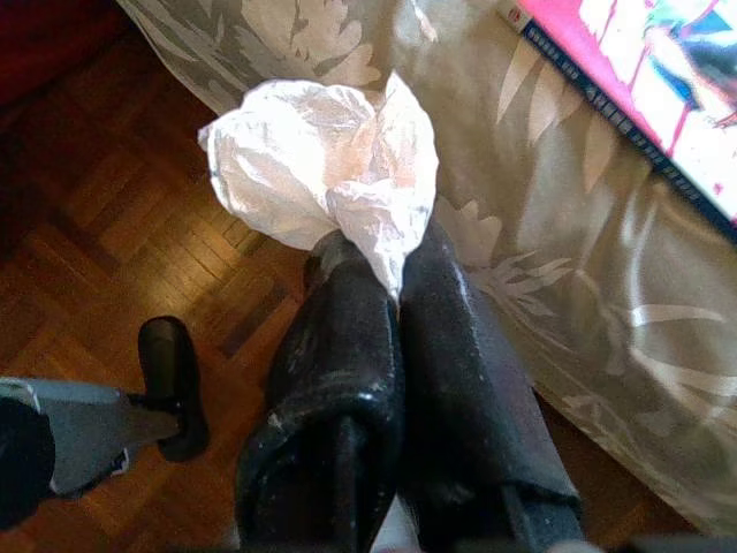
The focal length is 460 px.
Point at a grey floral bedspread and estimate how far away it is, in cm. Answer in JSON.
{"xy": [610, 281], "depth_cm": 22.6}
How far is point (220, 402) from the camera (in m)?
0.644
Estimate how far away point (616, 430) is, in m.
0.364
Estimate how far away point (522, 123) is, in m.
0.210
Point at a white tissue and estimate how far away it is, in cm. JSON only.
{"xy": [305, 187], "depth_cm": 8.6}
